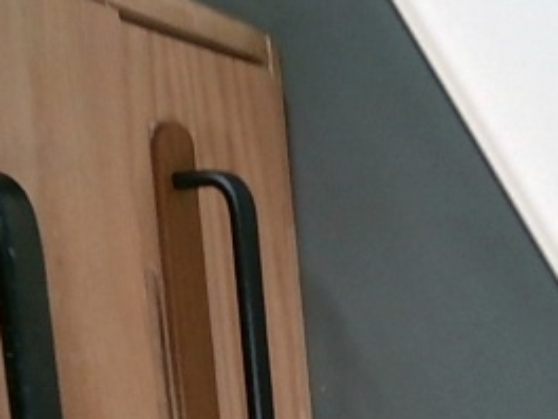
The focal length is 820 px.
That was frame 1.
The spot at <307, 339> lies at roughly 470 mm from the camera.
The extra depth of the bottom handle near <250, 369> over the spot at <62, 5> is 48 mm.
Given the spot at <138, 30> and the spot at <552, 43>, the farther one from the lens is the spot at <552, 43>.
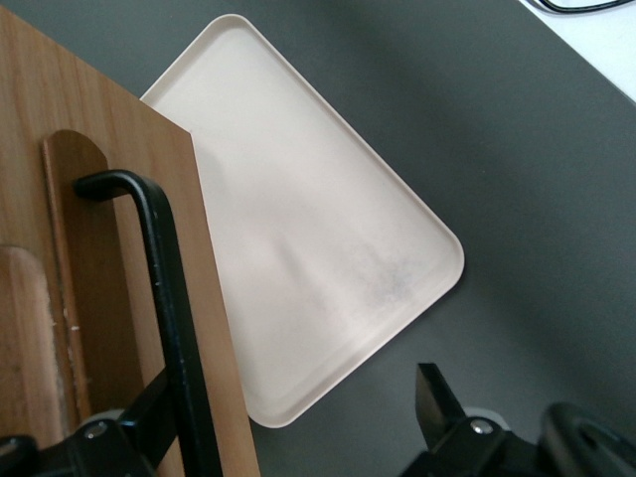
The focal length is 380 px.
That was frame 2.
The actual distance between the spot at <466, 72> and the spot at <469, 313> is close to 231 mm.
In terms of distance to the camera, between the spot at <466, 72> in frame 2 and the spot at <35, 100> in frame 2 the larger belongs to the spot at <466, 72> in frame 2.
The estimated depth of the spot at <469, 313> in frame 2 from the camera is 355 mm.
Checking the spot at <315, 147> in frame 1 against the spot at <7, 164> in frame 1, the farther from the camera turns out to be the spot at <315, 147> in frame 1.
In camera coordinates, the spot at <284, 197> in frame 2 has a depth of 403 mm.
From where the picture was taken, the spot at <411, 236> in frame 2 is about 371 mm away.
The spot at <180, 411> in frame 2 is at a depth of 120 mm.
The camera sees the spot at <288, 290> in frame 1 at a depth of 454 mm.
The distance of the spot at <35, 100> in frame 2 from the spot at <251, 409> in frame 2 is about 341 mm.
